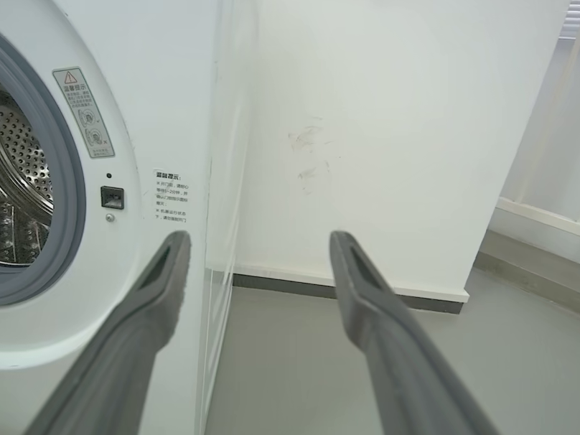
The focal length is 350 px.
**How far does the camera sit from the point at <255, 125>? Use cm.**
89.5 centimeters

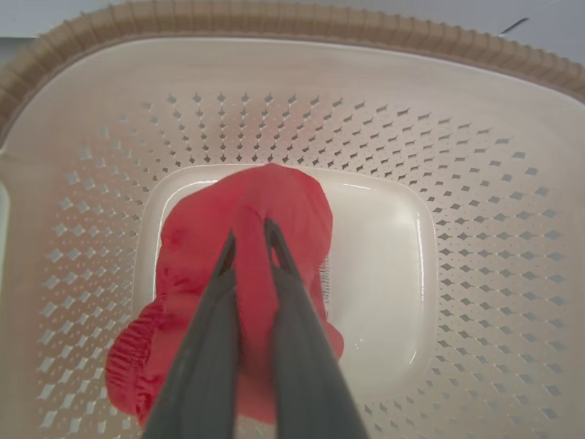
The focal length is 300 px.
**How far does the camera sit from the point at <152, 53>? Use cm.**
12.8 centimeters

